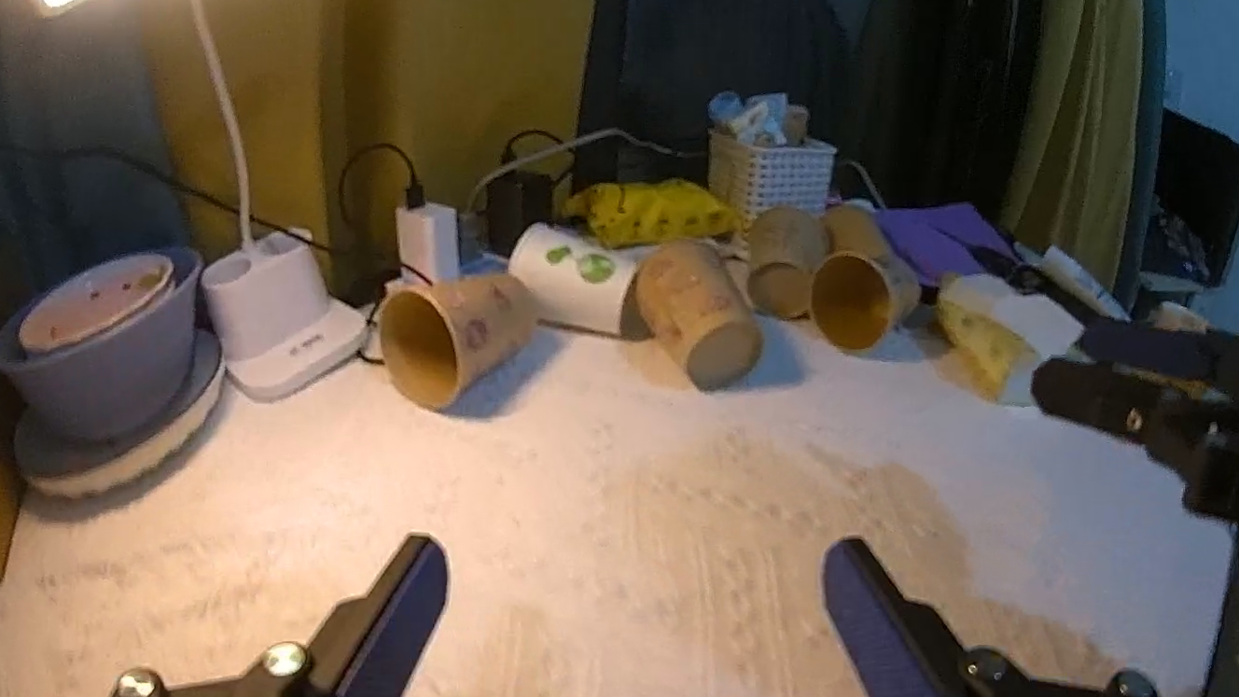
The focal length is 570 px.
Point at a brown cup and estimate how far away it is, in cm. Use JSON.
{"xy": [693, 309], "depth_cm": 33.5}
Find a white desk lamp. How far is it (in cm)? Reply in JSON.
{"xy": [279, 327], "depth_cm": 33.9}
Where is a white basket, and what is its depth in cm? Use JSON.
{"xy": [751, 179], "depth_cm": 48.3}
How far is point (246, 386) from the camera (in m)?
0.310
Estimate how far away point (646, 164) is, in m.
0.545
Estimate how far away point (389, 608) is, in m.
0.086
